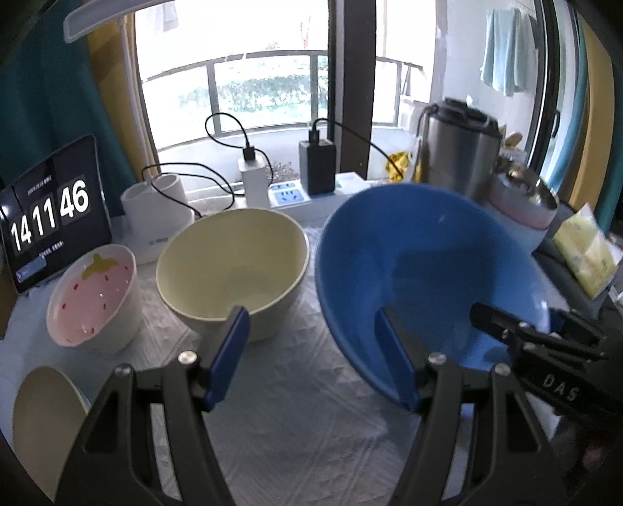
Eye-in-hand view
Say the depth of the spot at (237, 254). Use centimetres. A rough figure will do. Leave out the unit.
22

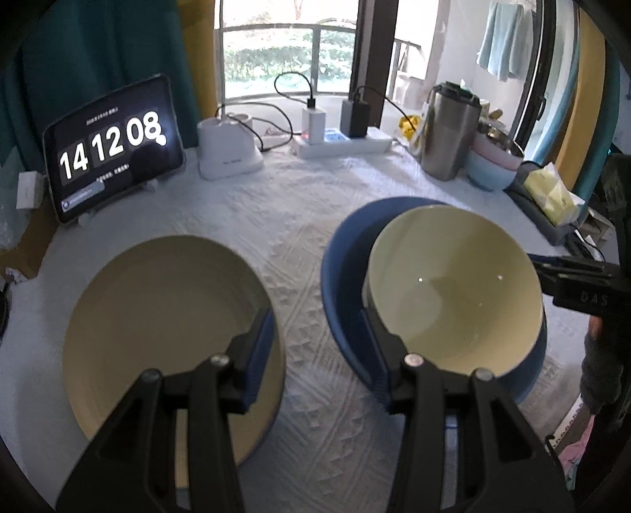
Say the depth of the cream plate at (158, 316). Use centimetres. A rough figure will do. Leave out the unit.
17

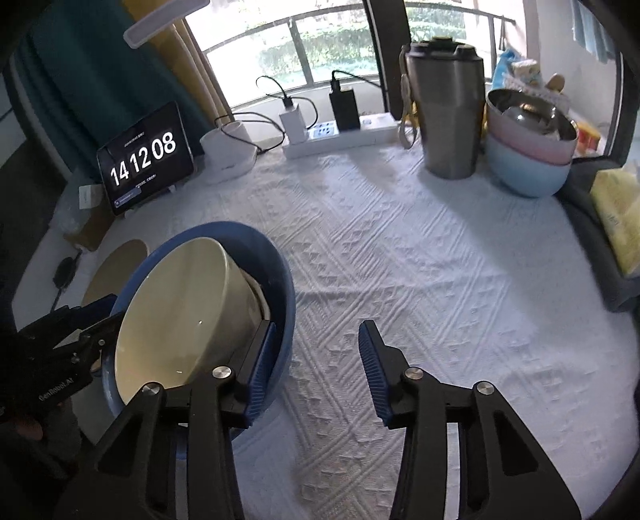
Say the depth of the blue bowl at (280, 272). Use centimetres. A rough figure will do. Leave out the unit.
13

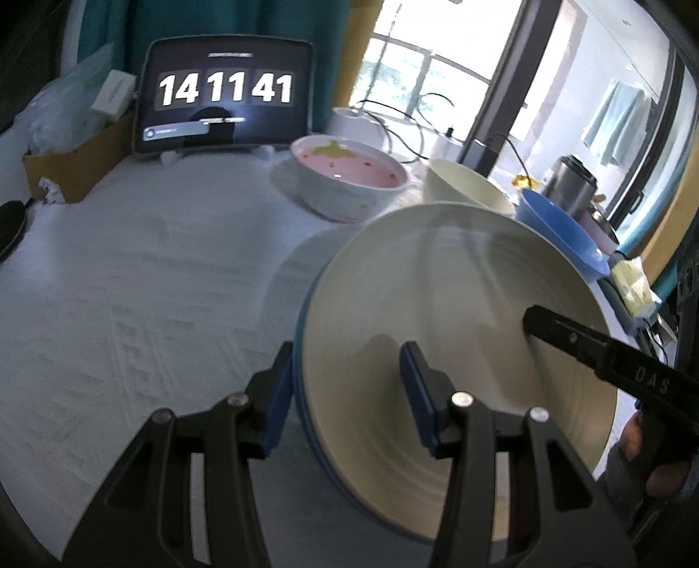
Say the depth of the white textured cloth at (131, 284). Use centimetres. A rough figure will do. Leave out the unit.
15

